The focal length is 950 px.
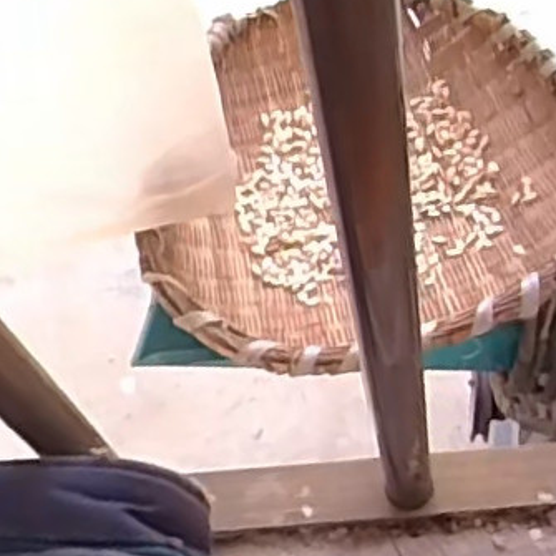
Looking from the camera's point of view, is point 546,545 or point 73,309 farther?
point 73,309

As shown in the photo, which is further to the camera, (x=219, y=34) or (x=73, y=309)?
(x=73, y=309)

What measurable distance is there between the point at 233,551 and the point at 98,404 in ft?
3.845

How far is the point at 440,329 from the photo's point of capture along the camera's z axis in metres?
0.692

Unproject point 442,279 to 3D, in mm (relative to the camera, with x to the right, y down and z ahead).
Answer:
(141, 2, 804)

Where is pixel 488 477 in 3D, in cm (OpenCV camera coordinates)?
(8.7, 8.2, 39.2)

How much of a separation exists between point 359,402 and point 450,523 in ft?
3.375

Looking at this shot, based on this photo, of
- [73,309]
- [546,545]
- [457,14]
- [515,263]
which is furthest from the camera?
[73,309]

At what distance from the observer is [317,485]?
1.311 feet

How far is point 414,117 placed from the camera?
0.910 meters

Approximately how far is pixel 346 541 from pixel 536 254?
0.447 meters

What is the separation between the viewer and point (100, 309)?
4.976ft

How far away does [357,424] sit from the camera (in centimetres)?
141.9

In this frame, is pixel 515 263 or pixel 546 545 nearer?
pixel 546 545

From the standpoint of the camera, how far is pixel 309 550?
39.6 centimetres

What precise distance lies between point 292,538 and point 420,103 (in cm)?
59.6

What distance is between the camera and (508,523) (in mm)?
386

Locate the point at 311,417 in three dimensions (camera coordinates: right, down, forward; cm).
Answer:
(5.3, 20.9, 146.2)

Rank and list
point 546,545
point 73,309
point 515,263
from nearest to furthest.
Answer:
1. point 546,545
2. point 515,263
3. point 73,309

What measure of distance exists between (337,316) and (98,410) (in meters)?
0.808

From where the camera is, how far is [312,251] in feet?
2.821

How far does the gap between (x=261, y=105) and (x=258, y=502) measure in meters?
0.608

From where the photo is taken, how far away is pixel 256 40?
3.106 feet
